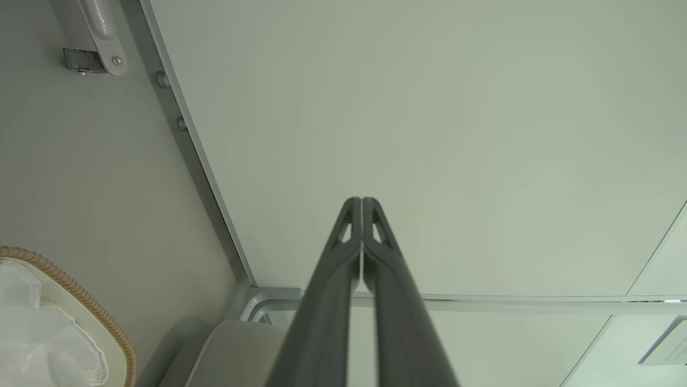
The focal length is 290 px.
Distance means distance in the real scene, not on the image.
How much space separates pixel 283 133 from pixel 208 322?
1.892ft

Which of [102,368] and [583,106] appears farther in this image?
[583,106]

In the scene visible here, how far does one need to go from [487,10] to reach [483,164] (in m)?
0.284

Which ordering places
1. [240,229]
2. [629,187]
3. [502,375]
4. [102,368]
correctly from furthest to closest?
[502,375] → [240,229] → [629,187] → [102,368]

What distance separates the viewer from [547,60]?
45.6cm

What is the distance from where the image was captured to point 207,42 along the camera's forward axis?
0.530 m

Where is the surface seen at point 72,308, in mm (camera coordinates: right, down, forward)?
(-331, 141, 341)

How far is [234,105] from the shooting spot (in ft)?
1.946

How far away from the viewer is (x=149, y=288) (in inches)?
23.81

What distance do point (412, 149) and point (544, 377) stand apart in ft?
3.505

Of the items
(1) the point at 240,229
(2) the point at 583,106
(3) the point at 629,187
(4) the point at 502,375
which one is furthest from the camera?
(4) the point at 502,375

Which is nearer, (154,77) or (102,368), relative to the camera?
(102,368)

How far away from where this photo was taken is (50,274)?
11.88 inches

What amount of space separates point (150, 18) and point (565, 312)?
1.244 metres

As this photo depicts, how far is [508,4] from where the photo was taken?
425 mm

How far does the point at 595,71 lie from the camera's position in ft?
1.479

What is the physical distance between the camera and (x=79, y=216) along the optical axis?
0.466 m

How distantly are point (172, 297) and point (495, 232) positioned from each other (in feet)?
2.584

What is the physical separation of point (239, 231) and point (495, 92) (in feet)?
2.281

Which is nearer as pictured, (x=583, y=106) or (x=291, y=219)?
(x=583, y=106)

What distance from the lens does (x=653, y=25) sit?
0.398 meters

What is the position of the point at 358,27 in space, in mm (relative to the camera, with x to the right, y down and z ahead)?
(28, -290, 485)

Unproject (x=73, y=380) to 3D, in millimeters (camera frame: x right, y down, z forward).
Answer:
(-371, 258, 376)
